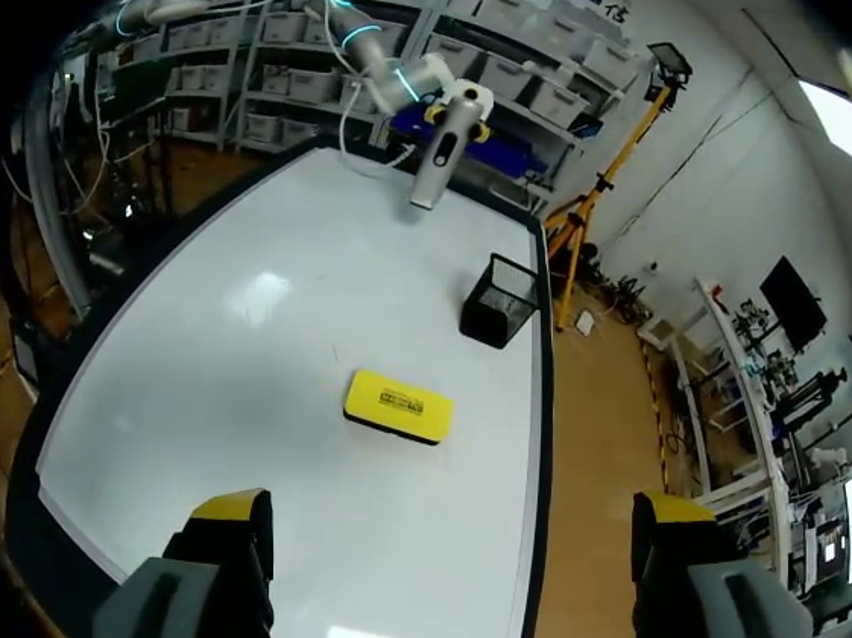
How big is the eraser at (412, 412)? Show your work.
Actual size ≈ 11.3 cm
Edges: (346, 390), (450, 425)
Size in pixels = √((450 - 346)² + (425 - 390)²) = 110 px
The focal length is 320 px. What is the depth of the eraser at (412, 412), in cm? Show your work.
Depth = focal length × actual size / size in pixels = 320 × 11.3 / 110 = 32.9 cm
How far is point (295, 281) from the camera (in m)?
0.382
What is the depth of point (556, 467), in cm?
134.2
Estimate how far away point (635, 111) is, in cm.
147.9
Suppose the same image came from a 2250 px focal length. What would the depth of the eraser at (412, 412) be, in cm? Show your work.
Depth = focal length × actual size / size in pixels = 2250 × 11.3 / 110 = 231.1 cm
